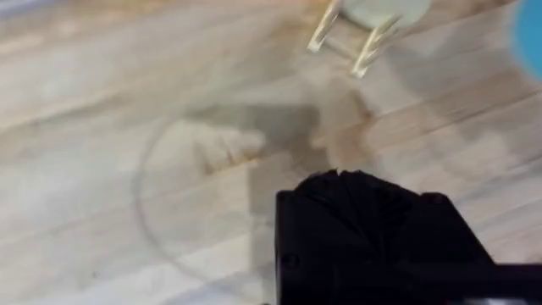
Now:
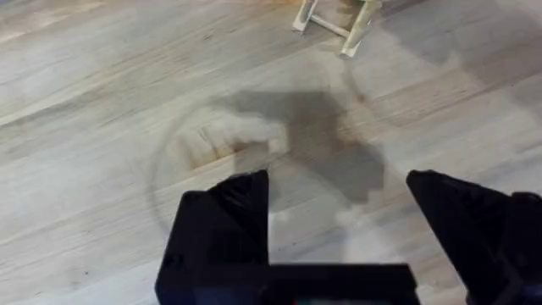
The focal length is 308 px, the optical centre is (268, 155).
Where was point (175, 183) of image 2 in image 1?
[191, 188]
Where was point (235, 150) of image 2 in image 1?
[250, 158]
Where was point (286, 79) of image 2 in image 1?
[300, 94]
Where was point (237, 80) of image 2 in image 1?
[253, 93]
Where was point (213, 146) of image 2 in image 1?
[229, 154]
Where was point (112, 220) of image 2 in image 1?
[124, 224]
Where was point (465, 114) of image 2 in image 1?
[460, 134]
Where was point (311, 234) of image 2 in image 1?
hidden
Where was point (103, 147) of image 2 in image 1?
[119, 152]
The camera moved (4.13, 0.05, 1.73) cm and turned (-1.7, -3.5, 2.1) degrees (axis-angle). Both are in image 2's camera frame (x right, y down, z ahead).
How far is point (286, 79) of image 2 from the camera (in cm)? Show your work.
In image 1: (300, 94)
Lens distortion: small
Without the rotation = (300, 94) rotated by (1.7, 3.5, -2.1) degrees = (317, 82)
Shift in x = 317 - 286 = 31 px
Pixels from centre = 317 - 268 = 49 px
Depth = (focal length × move right - pixels from centre × move ahead) / shift = (308 × 4.13 - 49 × 1.73) / 31 = (1272.04 - 84.77) / 31 = 1187.27 / 31 = 38.3 cm
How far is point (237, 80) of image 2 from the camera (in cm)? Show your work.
In image 1: (253, 93)
Lens distortion: small
Without the rotation = (253, 93) rotated by (1.7, 3.5, -2.1) degrees = (269, 84)
Shift in x = 269 - 237 = 32 px
Pixels from centre = 269 - 268 = 1 px
Depth = (focal length × move right - pixels from centre × move ahead) / shift = (308 × 4.13 - 1 × 1.73) / 32 = (1272.04 - 1.73) / 32 = 1270.31 / 32 = 39.7 cm
